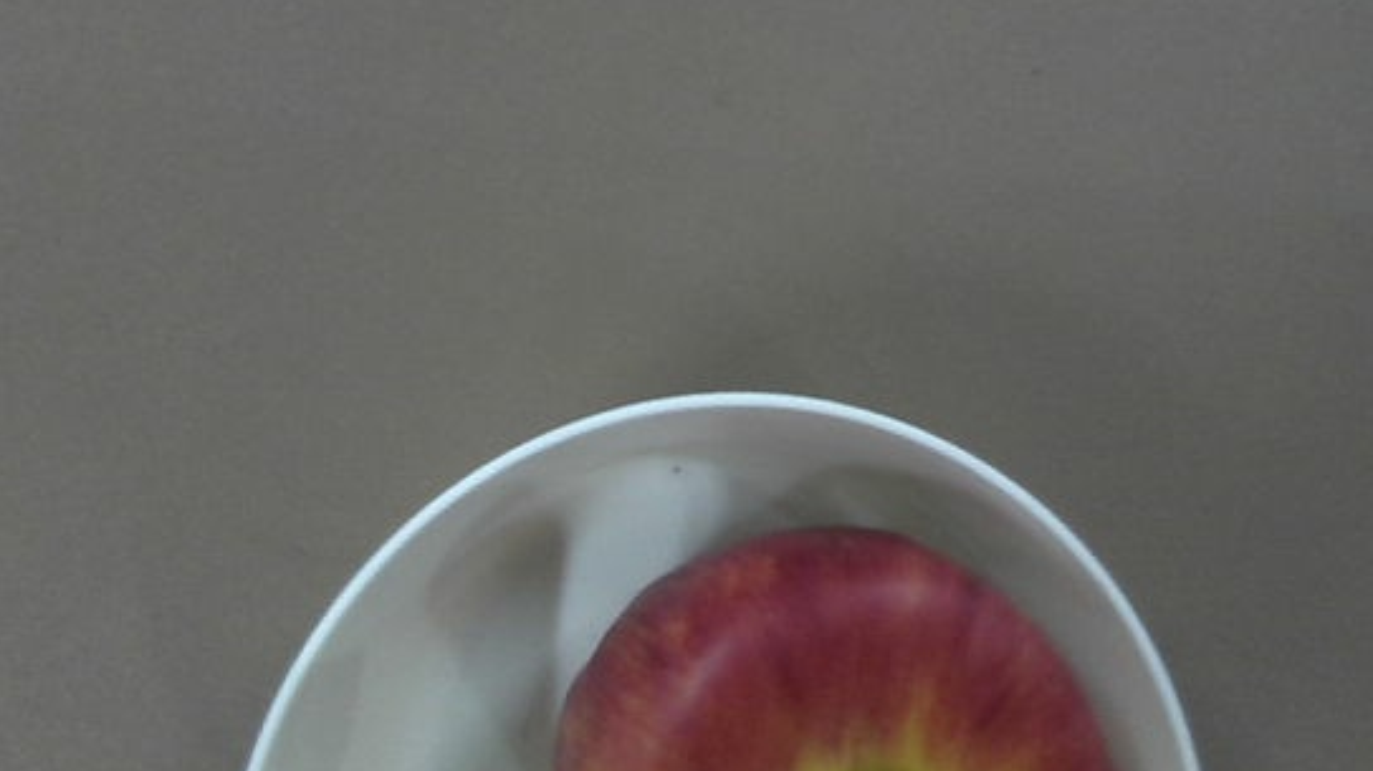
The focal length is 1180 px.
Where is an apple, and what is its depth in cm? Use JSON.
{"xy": [812, 673], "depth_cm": 15.0}
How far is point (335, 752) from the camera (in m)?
0.16
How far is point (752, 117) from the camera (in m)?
0.21
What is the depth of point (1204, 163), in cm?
21.1
